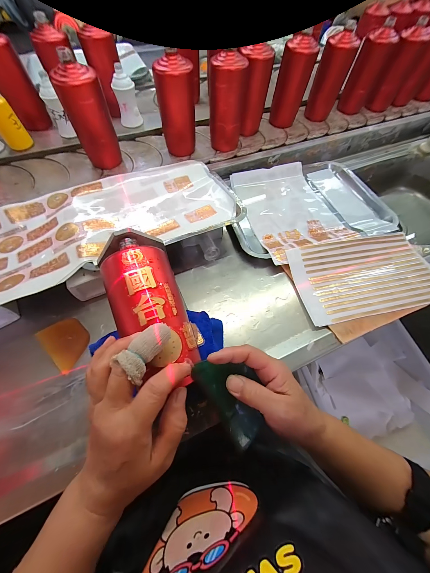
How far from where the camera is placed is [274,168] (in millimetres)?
557

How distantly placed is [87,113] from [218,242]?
1.207 feet

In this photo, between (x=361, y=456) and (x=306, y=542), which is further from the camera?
(x=361, y=456)

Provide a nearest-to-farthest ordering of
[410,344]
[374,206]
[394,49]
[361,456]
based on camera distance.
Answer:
[361,456] → [374,206] → [394,49] → [410,344]

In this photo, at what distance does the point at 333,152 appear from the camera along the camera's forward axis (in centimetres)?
64.7

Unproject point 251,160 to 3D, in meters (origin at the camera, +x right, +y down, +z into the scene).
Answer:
(0.094, -0.328, 0.557)

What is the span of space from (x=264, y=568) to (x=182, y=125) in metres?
0.68

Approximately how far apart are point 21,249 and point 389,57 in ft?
3.50

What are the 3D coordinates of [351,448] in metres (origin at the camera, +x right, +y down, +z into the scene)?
(0.140, 0.165, 0.219)

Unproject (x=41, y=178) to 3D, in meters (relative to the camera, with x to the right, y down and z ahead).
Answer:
(-0.408, -0.255, 0.506)

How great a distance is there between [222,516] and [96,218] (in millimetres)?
465

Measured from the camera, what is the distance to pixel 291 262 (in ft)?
1.33

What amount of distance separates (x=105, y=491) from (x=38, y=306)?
318 millimetres

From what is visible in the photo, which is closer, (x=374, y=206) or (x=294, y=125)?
(x=374, y=206)

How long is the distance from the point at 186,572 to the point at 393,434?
967 millimetres

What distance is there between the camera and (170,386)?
7.24 inches

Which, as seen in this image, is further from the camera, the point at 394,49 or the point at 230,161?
the point at 394,49

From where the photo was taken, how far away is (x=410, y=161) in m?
0.67

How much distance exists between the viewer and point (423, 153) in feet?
2.20

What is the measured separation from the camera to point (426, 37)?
606mm

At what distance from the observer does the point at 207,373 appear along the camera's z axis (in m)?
0.23

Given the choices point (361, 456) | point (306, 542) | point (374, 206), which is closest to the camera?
point (306, 542)

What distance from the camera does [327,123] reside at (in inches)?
26.68
